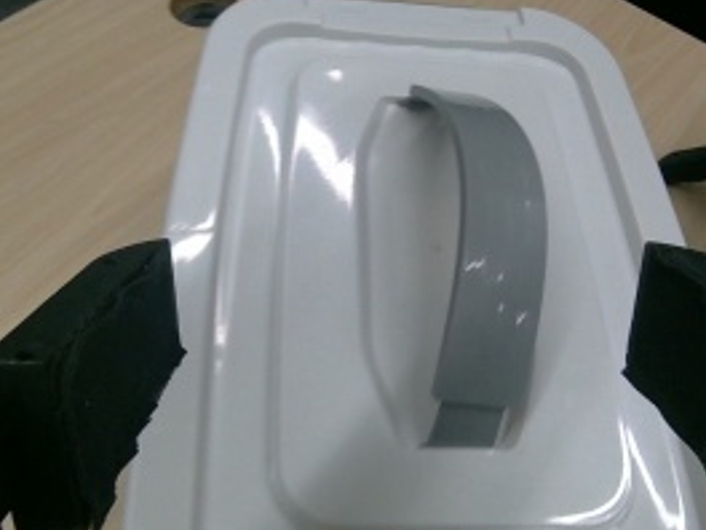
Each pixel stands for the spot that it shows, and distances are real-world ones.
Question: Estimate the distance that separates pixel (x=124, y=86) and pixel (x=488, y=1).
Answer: about 29 centimeters

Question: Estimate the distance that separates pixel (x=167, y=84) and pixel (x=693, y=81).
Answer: about 39 centimeters

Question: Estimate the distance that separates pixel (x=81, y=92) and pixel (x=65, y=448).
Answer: about 36 centimeters

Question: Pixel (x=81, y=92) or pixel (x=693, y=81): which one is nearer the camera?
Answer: pixel (x=81, y=92)

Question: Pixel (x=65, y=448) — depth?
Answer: about 6 centimeters

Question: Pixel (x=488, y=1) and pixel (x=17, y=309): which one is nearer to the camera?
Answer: pixel (x=17, y=309)

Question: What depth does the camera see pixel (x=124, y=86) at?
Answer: about 37 centimeters

